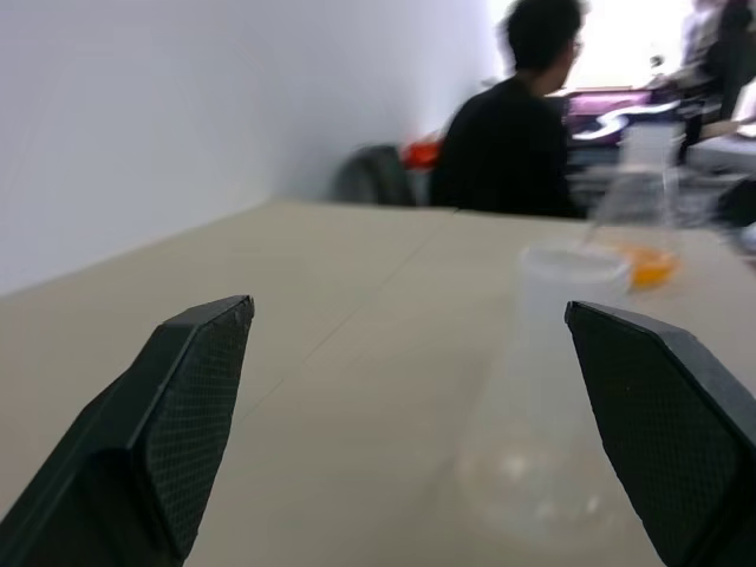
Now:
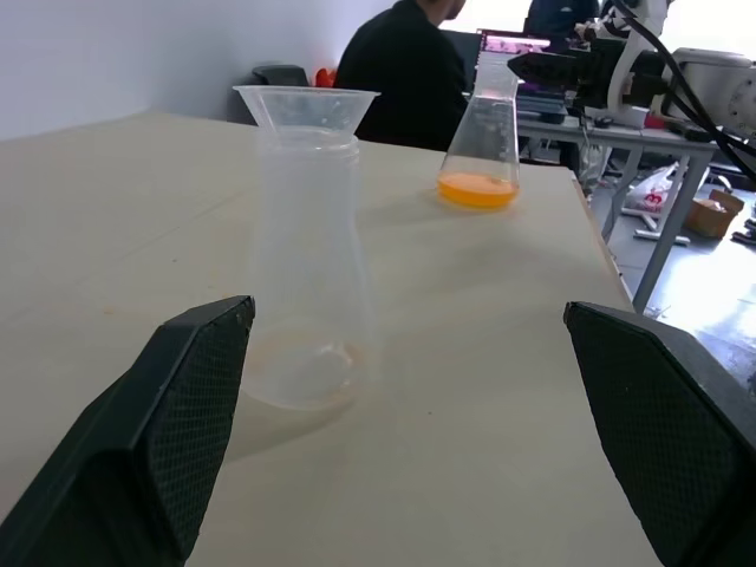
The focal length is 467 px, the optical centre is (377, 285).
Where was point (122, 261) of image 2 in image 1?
[305, 364]
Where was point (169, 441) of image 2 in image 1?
on the gripper
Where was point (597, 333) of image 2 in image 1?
on the gripper
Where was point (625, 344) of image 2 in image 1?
on the gripper
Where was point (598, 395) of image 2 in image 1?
on the gripper
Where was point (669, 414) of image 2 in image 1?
on the gripper
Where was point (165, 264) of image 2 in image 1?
[347, 364]
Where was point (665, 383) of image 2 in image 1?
on the gripper
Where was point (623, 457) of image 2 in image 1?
on the gripper
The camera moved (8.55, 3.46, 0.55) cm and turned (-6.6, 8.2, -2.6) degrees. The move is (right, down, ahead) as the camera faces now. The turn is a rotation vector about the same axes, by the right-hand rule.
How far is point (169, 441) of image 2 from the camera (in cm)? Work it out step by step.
In image 1: it moves with the camera, so can't triangulate
Estimated depth: about 6.2 cm
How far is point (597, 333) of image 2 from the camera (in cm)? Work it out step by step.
In image 1: it moves with the camera, so can't triangulate
Estimated depth: about 8.8 cm
